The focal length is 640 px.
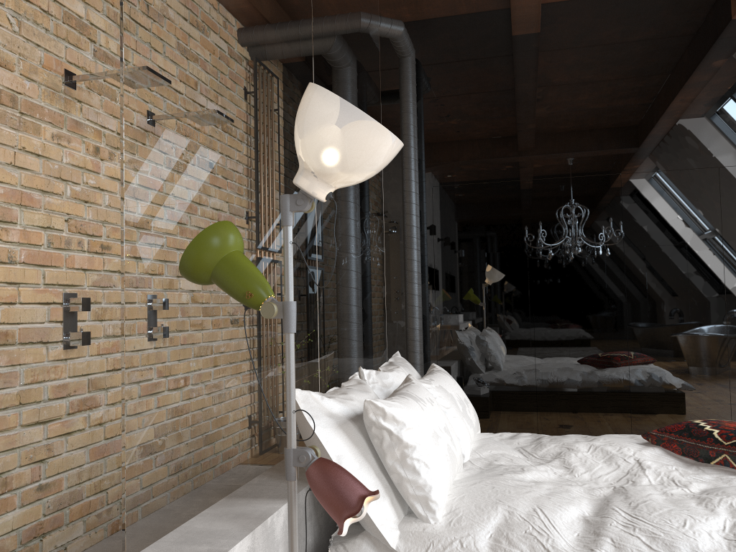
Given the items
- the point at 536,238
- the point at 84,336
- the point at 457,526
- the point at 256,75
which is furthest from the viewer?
the point at 536,238

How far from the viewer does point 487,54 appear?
197 inches

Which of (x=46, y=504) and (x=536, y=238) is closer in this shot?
(x=46, y=504)

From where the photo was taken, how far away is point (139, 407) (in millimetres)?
1517

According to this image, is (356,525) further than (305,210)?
Yes

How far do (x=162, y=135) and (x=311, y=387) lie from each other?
1.38 metres

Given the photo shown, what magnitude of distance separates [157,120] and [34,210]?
4.33ft

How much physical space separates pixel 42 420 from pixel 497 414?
128 inches

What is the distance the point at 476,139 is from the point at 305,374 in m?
2.99

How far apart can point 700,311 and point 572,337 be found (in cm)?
90

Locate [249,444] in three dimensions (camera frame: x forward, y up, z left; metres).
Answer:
(2.10, -0.55, 0.39)

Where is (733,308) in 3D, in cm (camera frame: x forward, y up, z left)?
(451, -23, -259)

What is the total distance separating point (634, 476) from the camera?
248 centimetres

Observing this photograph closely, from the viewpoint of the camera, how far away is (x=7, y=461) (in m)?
2.45

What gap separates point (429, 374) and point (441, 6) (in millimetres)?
3186

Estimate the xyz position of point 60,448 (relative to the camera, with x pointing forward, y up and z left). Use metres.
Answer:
(2.72, -0.74, 1.31)

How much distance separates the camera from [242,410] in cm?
206

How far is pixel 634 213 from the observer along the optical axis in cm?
469

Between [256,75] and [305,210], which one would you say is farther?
[256,75]

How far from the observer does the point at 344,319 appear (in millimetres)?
3244

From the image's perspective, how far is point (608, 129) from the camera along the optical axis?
15.6 feet

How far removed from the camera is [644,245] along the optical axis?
4.67m

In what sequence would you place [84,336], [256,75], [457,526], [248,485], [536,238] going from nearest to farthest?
[457,526], [248,485], [256,75], [84,336], [536,238]
